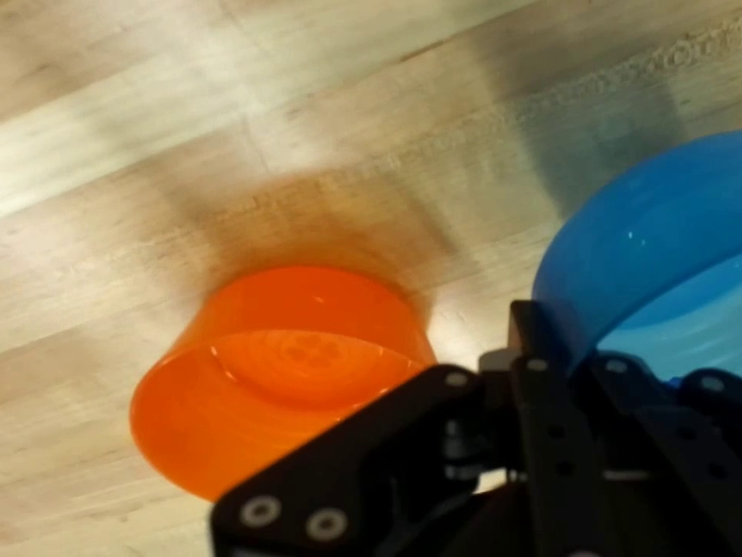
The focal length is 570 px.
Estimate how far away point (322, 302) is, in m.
0.199
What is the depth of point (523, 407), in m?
0.103
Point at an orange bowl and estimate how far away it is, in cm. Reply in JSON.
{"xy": [335, 326], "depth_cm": 18.9}
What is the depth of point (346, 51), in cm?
17.0
